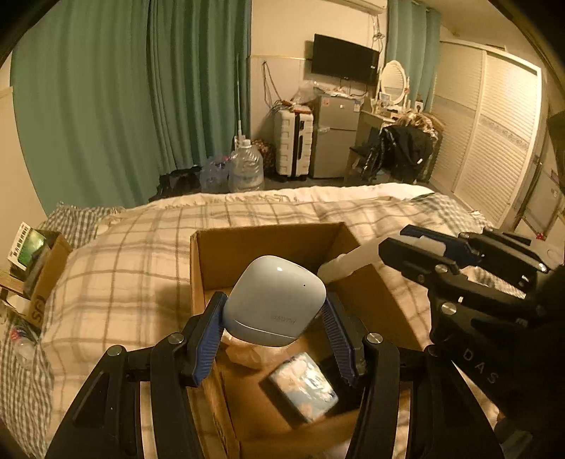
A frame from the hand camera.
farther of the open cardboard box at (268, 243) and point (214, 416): the open cardboard box at (268, 243)
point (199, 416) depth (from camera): 6.2 inches
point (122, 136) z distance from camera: 41.4 inches
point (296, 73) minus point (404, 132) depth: 20.7 inches
